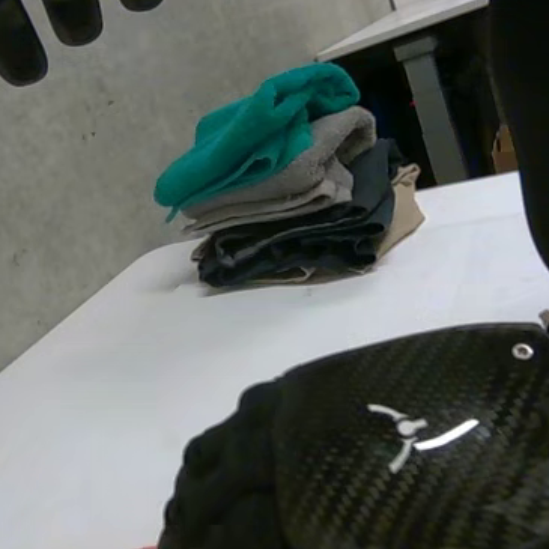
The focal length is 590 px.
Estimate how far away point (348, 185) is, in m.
0.605
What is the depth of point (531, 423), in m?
0.160
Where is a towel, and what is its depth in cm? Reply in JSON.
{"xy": [247, 140], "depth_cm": 57.0}
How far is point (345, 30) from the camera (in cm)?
204.5
